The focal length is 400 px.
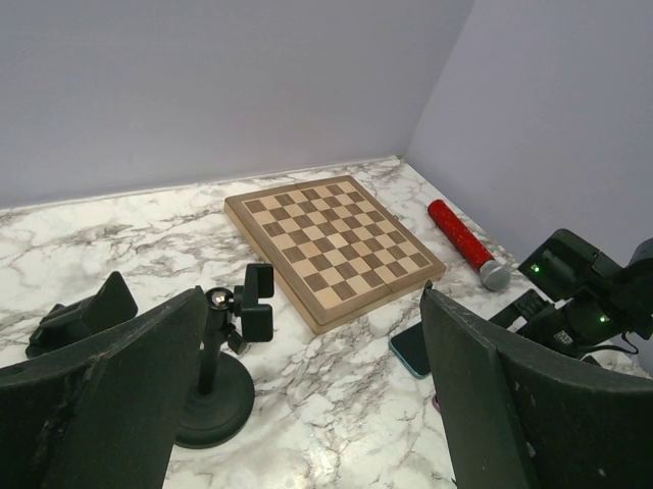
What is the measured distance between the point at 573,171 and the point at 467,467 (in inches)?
31.59

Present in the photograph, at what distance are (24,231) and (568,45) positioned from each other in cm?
93.1

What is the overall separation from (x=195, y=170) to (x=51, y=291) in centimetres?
31.4

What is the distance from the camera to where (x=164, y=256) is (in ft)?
1.92

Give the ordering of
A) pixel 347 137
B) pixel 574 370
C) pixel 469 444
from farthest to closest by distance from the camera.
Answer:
pixel 347 137 > pixel 469 444 > pixel 574 370

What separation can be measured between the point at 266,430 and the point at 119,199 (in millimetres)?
438

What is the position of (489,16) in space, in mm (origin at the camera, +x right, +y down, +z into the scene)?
(325, -474, 804)

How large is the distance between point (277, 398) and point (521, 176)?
2.196 ft

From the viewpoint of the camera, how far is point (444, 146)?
3.143 ft

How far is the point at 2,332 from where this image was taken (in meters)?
0.44

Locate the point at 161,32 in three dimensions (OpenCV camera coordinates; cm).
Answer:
(-22.5, -29.2, 53.1)

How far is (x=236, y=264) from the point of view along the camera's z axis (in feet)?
2.00

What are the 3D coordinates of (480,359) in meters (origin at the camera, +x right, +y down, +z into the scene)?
(0.035, 0.026, 0.093)

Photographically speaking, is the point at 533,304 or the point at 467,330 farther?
the point at 533,304

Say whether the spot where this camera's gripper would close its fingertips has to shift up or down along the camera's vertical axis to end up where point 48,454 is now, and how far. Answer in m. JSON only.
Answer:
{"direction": "down", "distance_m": 0.017}

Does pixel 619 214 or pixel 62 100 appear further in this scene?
pixel 619 214

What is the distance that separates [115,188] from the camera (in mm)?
648

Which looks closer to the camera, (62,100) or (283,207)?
(62,100)

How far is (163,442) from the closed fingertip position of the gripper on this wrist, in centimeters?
6.6

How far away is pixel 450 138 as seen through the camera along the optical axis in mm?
940

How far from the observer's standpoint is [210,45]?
0.58m

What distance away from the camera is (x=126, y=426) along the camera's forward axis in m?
0.09

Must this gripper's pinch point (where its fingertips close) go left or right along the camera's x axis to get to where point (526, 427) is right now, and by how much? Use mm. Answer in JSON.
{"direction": "right", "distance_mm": 42}

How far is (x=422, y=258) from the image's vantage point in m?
0.71

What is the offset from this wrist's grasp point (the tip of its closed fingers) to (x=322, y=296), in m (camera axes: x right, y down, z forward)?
(-0.003, 0.050, 0.428)

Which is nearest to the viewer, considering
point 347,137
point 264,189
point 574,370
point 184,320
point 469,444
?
point 574,370
